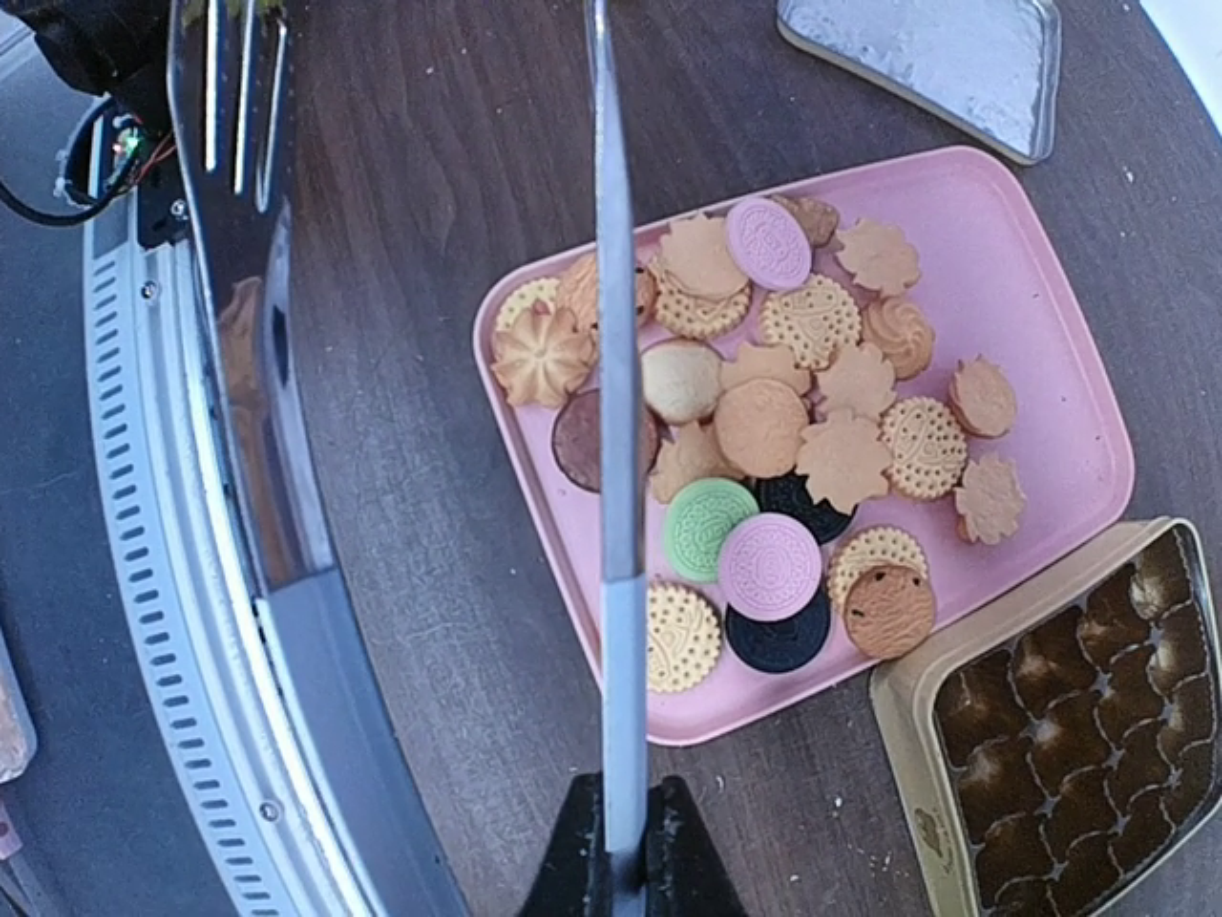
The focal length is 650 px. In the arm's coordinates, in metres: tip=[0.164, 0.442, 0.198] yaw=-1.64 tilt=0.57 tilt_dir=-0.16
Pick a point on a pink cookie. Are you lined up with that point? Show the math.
Pink cookie: at (770, 564)
Going straight down, the gripper lands at: (630, 800)
Offset right in the image ≈ 0.067 m
Offset up in the image ≈ 0.035 m
Image right, in the arm's axes = (cos(yaw), sin(yaw)) = (cos(-1.64), sin(-1.64)) = (-0.069, -0.998)
Image up, in the arm's axes = (-sin(yaw), cos(yaw)) = (0.998, -0.069)
Move = offset right × image right + offset up × image up = 0.067 × (-0.069, -0.998) + 0.035 × (0.998, -0.069) = (0.030, -0.069) m
Goal = tip + move = (0.164, 0.442) + (0.030, -0.069) = (0.194, 0.373) m
Distance to move = √(0.030² + (-0.069)²) = 0.075 m
Lined up (within 0.02 m)? 0.075 ≥ 0.02, so no
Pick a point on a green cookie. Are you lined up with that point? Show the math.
Green cookie: at (707, 511)
Going straight down, the gripper lands at: (630, 800)
Offset right in the image ≈ 0.041 m
Offset up in the image ≈ 0.057 m
Image right, in the arm's axes = (cos(yaw), sin(yaw)) = (cos(-1.64), sin(-1.64)) = (-0.069, -0.998)
Image up, in the arm's axes = (-sin(yaw), cos(yaw)) = (0.998, -0.069)
Move = offset right × image right + offset up × image up = 0.041 × (-0.069, -0.998) + 0.057 × (0.998, -0.069) = (0.054, -0.045) m
Goal = tip + move = (0.164, 0.442) + (0.054, -0.045) = (0.218, 0.397) m
Distance to move = √(0.054² + (-0.045)²) = 0.070 m
Lined up (within 0.02 m)? 0.070 ≥ 0.02, so no
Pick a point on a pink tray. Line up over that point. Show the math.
Pink tray: at (995, 295)
Going straight down, the gripper lands at: (630, 800)
Offset right in the image ≈ 0.207 m
Offset up in the image ≈ 0.166 m
Image right, in the arm's axes = (cos(yaw), sin(yaw)) = (cos(-1.64), sin(-1.64)) = (-0.069, -0.998)
Image up, in the arm's axes = (-sin(yaw), cos(yaw)) = (0.998, -0.069)
Move = offset right × image right + offset up × image up = 0.207 × (-0.069, -0.998) + 0.166 × (0.998, -0.069) = (0.151, -0.218) m
Goal = tip + move = (0.164, 0.442) + (0.151, -0.218) = (0.315, 0.224) m
Distance to move = √(0.151² + (-0.218)²) = 0.265 m
Lined up before moving (within 0.02 m)? 0.265 ≥ 0.02, so no
